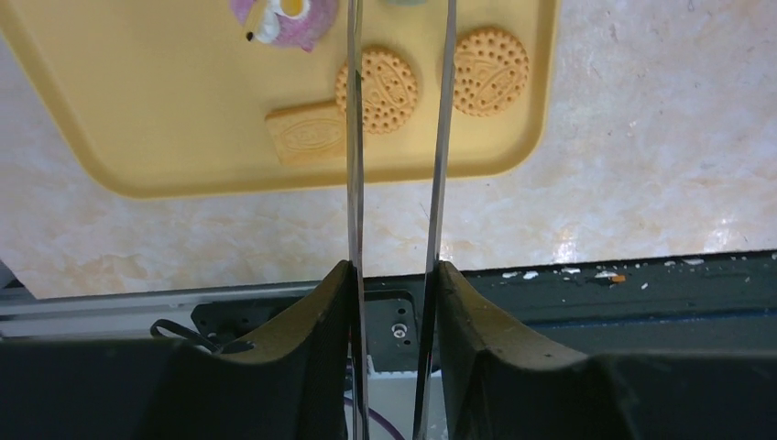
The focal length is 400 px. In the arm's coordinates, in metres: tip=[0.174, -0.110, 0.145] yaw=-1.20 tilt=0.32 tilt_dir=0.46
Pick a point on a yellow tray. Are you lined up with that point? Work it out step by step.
Yellow tray: at (160, 89)
Spot straight below the gripper: (401, 146)
Offset right in the image ≈ -0.151 m
Offset up in the image ≈ 0.036 m
Image right, in the arm's axes = (cos(yaw), sin(yaw)) = (cos(-1.20), sin(-1.20)) = (0.362, -0.932)
Image up, in the arm's axes = (-sin(yaw), cos(yaw)) = (0.932, 0.362)
Move = offset right * image right + offset up * image up = -0.151 * (0.362, -0.932) + 0.036 * (0.932, 0.362) = (-0.021, 0.154) m
Target = tip + move = (0.174, -0.110) + (-0.021, 0.154) = (0.153, 0.044) m
Distance to move = sqrt((-0.021)^2 + 0.154^2) = 0.155 m
Lined up (within 0.02 m)? 0.155 >= 0.02, so no
